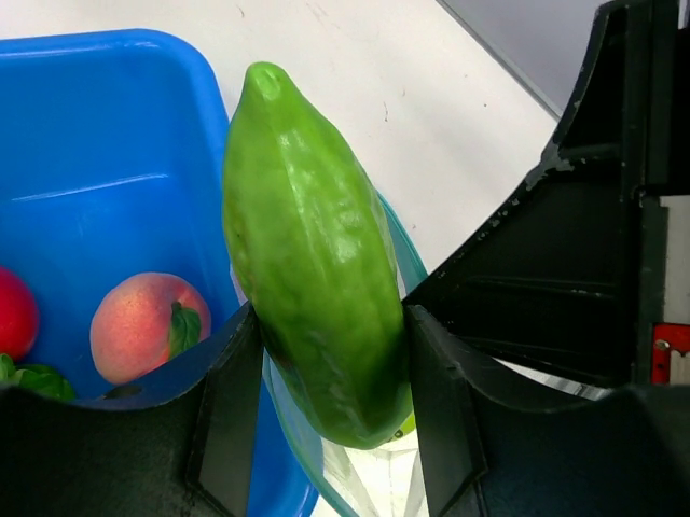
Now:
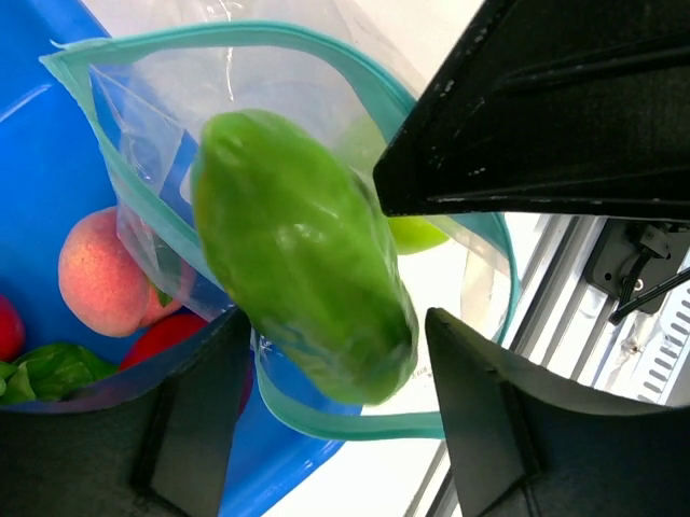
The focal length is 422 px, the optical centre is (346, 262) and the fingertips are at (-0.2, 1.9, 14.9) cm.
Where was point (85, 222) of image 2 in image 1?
[145, 275]
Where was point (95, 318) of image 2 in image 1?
[108, 354]
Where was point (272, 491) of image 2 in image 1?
out of view
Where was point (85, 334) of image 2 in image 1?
[83, 368]
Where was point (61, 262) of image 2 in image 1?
[109, 298]
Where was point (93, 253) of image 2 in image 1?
[140, 300]
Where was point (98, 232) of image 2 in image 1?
[152, 286]
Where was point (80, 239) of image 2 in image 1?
[135, 286]
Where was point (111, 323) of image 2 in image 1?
[118, 363]
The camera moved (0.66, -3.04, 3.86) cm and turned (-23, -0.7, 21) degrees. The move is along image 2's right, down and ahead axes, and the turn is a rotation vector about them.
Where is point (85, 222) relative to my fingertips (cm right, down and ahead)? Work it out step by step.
Match in image 1: (145, 275)
Lens distortion: small
With the camera's turn undone = (145, 275) rotated by (23, 0.7, -21) degrees = (132, 178)
Disparity in x = 132 - 85 = 47 px
Pixels from centre = 132 - 346 = -214 px
Depth = (focal length × move right - pixels from centre × move ahead) / disparity = (422 × 0.66 - (-214) × 3.86) / 47 = (278.52 - (-826.04)) / 47 = 1104.56 / 47 = 23.5 cm
Right of the camera ≈ -14.8 cm
Down from the camera ≈ -2.2 cm
From the fingertips = (right, down, depth) - fingertips = (-14.8, -2.2, 23.5) - (-0.2, 1.9, 14.9) = (-14.6, -4.1, 8.6) cm
Is that point where the fingertips would close? no
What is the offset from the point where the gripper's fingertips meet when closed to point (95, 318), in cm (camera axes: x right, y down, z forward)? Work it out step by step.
Match in image 1: (108, 354)
Lens distortion: small
With the camera's turn undone = (108, 354) rotated by (23, 0.7, -21) degrees = (141, 261)
Disparity in y = 261 - 318 = -57 px
Pixels from centre = 261 - 262 = -1 px
Depth = (focal length × move down - pixels from centre × move ahead) / disparity = (422 × (-3.04) - (-1) × 3.86) / (-57) = (-1282.88 - (-3.86)) / (-57) = -1279.02 / (-57) = 22.4 cm
Right of the camera ≈ -13.5 cm
Down from the camera ≈ 3.0 cm
From the fingertips = (right, down, depth) - fingertips = (-13.5, 3.0, 22.4) - (-0.2, 1.9, 14.9) = (-13.3, 1.1, 7.5) cm
Is that point where the fingertips would close? no
